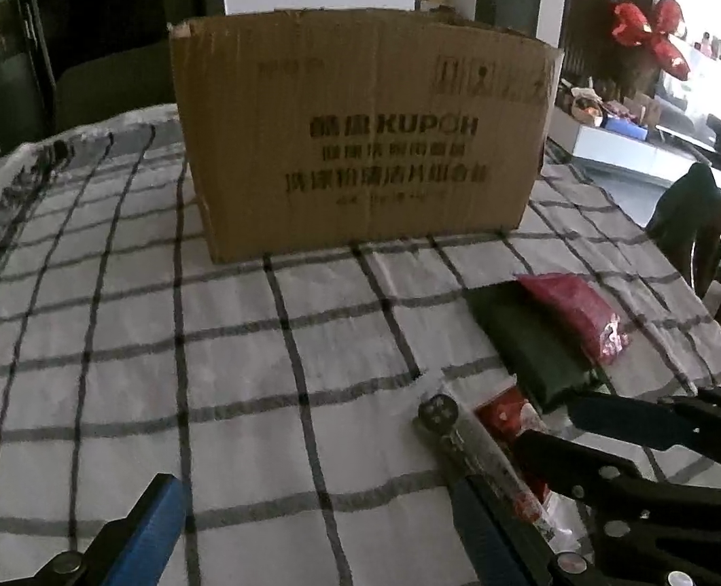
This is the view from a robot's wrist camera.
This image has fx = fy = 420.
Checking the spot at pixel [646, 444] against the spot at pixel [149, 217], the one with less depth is the spot at pixel [646, 444].
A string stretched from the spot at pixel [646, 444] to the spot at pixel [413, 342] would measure thirteen centimetres.
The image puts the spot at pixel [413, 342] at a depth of twenty-two centimetres.
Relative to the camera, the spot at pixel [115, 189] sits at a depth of thirty-six centimetres.
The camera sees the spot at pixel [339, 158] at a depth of twenty-three centimetres.
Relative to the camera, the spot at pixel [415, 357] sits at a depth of twenty-one centimetres.
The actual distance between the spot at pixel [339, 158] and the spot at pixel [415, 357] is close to twelve centimetres.
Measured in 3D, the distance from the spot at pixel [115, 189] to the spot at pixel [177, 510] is thirty-six centimetres.
